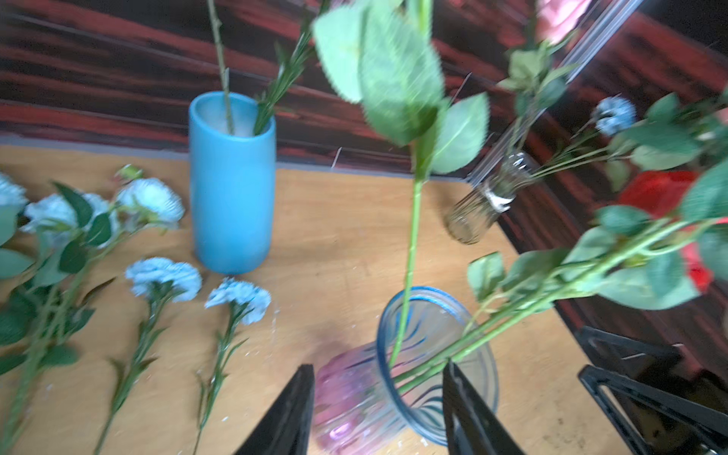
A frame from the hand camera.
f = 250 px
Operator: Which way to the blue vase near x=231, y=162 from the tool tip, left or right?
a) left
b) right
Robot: a)
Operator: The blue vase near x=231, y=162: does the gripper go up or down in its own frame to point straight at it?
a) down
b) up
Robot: b)
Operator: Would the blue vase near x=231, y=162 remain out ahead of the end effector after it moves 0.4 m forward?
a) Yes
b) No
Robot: b)
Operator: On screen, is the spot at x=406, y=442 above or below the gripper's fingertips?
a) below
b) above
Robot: a)
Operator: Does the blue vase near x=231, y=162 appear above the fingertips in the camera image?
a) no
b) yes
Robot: b)
